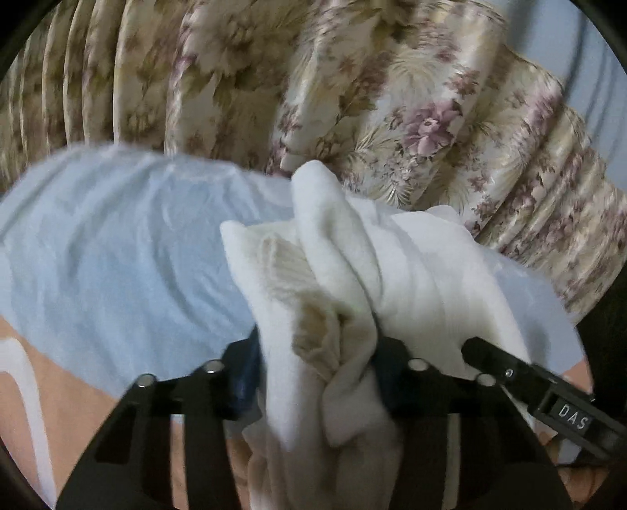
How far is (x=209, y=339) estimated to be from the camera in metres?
0.118

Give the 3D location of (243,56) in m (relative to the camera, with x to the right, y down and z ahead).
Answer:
(-0.124, -0.353, 0.299)

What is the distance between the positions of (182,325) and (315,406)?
84 mm

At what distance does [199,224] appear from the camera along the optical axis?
169mm

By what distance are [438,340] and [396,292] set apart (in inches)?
1.57

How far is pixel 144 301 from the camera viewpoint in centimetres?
11.5

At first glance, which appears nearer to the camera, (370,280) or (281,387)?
(281,387)

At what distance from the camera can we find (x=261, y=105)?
40.3 centimetres

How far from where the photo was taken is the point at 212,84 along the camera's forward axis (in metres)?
0.291

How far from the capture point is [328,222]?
0.455 feet

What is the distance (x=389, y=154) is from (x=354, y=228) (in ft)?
1.134

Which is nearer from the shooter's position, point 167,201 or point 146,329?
point 146,329

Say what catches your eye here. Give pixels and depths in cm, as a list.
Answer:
- floral curtain (392, 98): 37.1 cm
- ribbed cuff (290, 271): 12.2 cm
- white knit garment (352, 275): 12.4 cm

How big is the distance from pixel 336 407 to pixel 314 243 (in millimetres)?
83

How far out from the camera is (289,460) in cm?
6.7

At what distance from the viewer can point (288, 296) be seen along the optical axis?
0.108m

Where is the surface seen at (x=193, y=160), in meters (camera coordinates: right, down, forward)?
(-0.132, -0.107, 0.226)

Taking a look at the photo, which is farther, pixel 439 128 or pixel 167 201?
pixel 439 128
